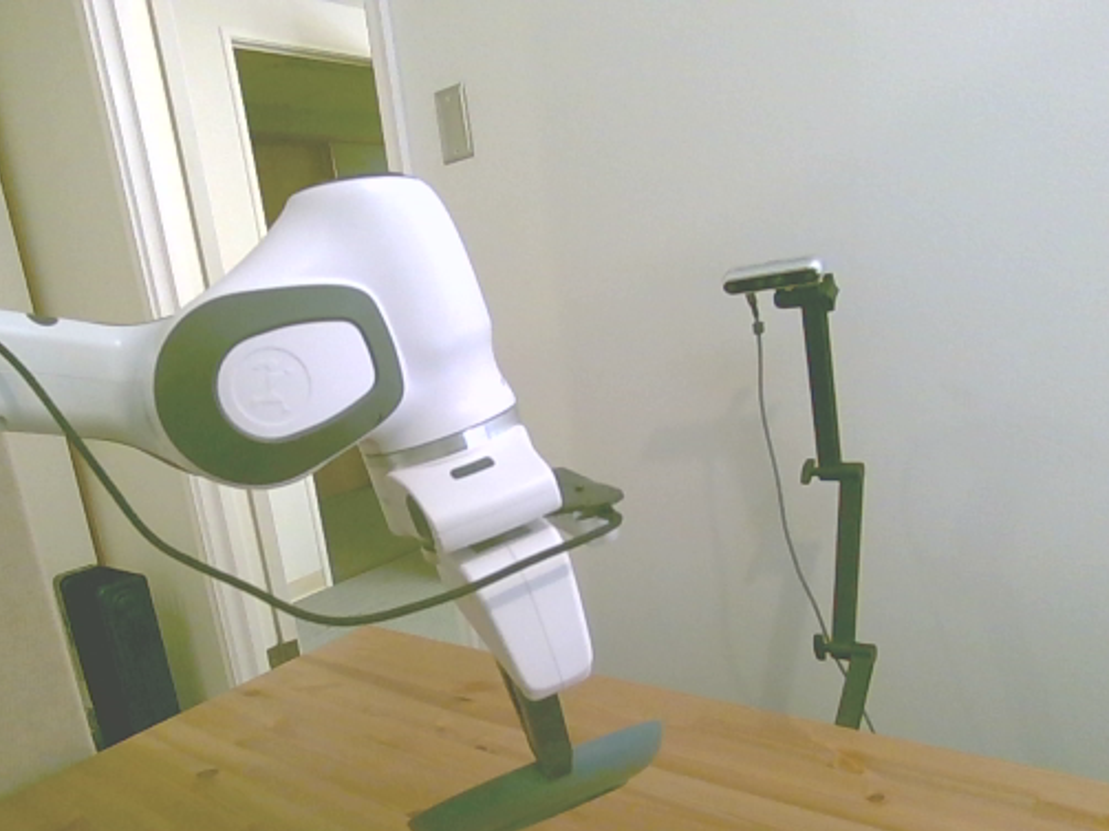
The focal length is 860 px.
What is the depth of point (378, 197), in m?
0.40
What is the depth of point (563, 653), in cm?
40.2
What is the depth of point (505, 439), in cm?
43.9
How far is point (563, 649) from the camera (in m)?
0.40
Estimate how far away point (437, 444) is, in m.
0.43
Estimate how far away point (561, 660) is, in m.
0.40
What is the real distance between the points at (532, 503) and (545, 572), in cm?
3.2
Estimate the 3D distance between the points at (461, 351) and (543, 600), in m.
0.13
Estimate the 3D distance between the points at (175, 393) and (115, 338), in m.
0.12
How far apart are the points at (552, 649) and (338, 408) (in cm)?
14.7
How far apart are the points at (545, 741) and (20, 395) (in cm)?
33.9
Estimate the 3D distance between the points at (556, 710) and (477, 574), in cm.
14.6
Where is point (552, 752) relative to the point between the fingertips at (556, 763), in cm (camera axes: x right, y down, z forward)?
-0.4, -1.0, -1.3
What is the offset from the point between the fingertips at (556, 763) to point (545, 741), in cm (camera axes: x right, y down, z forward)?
-0.8, -1.8, -1.8
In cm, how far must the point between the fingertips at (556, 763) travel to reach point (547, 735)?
3.0
